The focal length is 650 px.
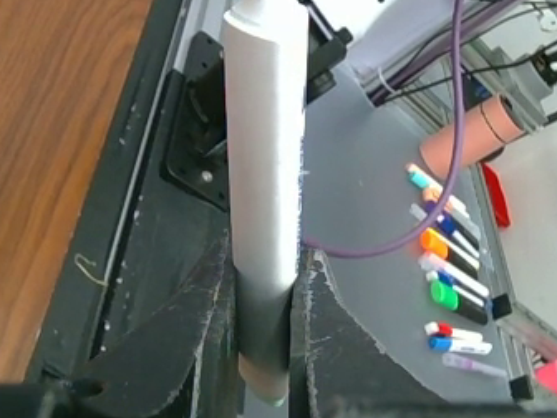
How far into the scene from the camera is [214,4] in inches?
27.51

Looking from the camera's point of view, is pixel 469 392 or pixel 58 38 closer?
pixel 58 38

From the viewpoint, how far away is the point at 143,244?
45.9cm

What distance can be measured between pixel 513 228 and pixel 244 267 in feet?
9.923

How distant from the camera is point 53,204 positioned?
0.420m

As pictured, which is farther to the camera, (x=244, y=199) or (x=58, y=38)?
(x=58, y=38)

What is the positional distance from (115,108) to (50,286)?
170 mm

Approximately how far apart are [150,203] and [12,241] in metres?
0.117

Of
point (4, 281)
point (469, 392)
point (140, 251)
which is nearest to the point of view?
point (4, 281)

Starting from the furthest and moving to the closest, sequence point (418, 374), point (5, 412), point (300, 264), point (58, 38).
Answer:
point (418, 374)
point (58, 38)
point (300, 264)
point (5, 412)

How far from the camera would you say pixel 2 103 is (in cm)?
42.7

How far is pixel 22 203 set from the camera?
0.404m

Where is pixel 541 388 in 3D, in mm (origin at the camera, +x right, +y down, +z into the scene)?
(311, 211, 769)

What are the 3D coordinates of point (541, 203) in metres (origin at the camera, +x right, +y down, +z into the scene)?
(1.192, -0.027, 2.889)

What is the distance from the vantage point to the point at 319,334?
3.81 inches

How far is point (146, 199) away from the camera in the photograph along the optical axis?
0.482 meters

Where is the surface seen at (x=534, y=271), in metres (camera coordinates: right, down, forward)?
(1.098, 0.264, 2.755)

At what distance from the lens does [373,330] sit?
61.2 cm

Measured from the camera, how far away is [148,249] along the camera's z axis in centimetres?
46.0

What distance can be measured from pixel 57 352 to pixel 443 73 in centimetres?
72.3

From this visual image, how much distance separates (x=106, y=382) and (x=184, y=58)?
21.83 inches

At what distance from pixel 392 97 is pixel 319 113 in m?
0.186

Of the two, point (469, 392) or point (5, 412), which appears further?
point (469, 392)
